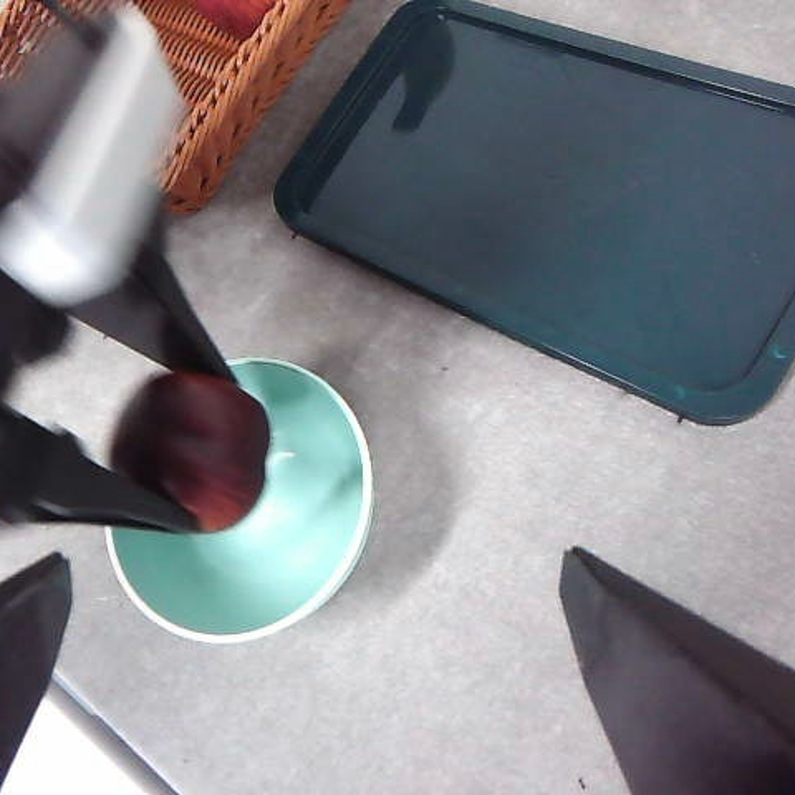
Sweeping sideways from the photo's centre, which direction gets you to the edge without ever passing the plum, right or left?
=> right
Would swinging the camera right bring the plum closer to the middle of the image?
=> no
